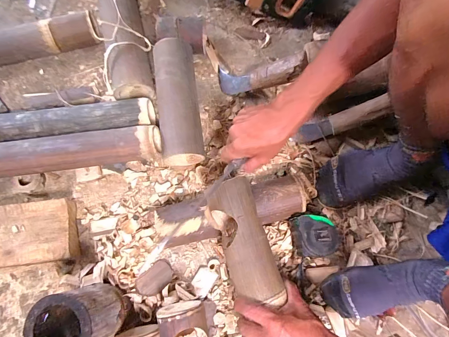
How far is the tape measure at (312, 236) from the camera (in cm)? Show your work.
Edges: (292, 236), (340, 236)
True size ≈ 9.0 cm
Size in pixels = 340 - 292 = 48 px
Focal length ≈ 270 px
Distance from the camera = focal length · true size / size in pixels = 270 · 9.0 / 48 = 50.6 cm
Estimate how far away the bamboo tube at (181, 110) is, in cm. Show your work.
Edges: (172, 37), (184, 166)
True size ≈ 26.0 cm
Size in pixels = √((184 - 172)² + (166 - 37)²) = 130 px
Distance from the camera = focal length · true size / size in pixels = 270 · 26.0 / 130 = 54.0 cm
